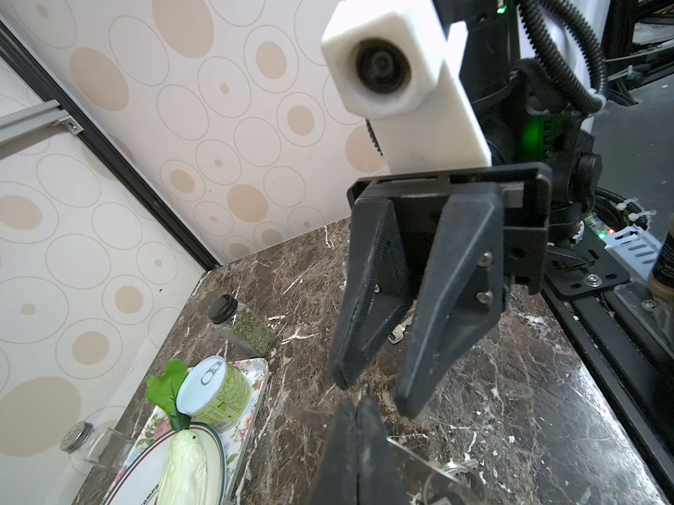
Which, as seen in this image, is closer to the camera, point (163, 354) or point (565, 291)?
point (565, 291)

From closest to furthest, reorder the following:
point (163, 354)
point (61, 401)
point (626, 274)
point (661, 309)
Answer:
point (661, 309)
point (626, 274)
point (61, 401)
point (163, 354)

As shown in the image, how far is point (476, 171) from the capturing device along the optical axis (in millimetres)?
129

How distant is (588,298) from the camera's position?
0.30 meters

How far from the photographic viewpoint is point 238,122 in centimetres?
62.3

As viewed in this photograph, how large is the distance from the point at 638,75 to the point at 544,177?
2.172 feet

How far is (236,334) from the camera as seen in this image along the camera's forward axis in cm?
43.7

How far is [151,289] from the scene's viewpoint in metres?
0.69

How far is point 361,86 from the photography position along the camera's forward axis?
0.327 feet

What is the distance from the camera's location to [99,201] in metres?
0.65

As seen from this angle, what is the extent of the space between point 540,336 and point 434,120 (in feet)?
0.96

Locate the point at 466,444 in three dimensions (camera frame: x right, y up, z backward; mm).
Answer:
(125, -172, -262)

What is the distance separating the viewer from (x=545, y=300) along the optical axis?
0.33 metres

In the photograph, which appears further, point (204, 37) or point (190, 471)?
point (204, 37)

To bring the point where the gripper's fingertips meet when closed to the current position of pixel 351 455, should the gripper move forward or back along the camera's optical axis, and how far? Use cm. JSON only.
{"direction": "back", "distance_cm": 2.6}

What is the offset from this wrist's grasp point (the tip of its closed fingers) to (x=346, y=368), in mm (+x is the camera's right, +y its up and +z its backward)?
(-2, 8, -14)

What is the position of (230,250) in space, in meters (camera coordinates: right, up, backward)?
(-0.307, 0.005, -0.845)

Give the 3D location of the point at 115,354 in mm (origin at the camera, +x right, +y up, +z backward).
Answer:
(-437, -191, -591)

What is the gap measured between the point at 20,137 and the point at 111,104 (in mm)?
157

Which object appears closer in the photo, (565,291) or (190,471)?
(565,291)

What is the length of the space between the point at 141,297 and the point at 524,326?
2.447ft

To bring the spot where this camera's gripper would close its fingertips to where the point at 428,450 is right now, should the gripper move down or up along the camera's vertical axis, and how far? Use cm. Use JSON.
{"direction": "down", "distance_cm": 13.3}

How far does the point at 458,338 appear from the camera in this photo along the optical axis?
121 millimetres

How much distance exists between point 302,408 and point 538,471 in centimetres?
25.8

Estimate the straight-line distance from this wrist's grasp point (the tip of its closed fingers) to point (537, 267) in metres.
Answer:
0.10

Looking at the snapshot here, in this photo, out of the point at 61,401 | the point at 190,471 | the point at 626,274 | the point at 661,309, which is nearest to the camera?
the point at 661,309

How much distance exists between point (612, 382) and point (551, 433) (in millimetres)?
72
